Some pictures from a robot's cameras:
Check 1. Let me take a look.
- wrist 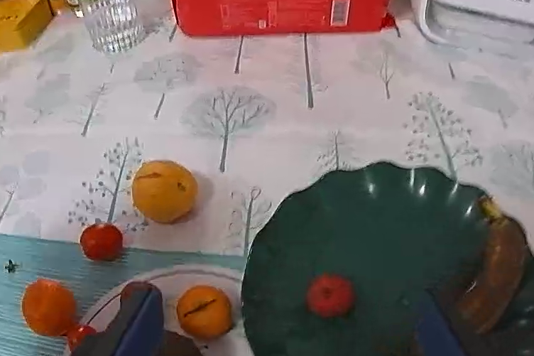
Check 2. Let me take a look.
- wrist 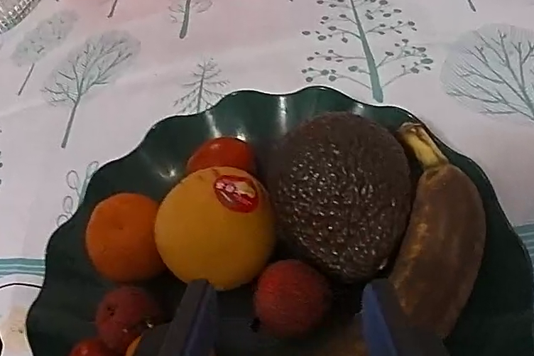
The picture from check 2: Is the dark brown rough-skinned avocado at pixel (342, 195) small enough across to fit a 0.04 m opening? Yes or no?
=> no
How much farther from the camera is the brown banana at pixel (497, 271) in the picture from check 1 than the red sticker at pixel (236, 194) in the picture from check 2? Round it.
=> 0.12 m
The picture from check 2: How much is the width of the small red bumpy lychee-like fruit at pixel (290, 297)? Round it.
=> 0.03 m
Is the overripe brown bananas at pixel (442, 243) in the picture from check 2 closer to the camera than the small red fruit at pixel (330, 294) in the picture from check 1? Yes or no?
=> yes
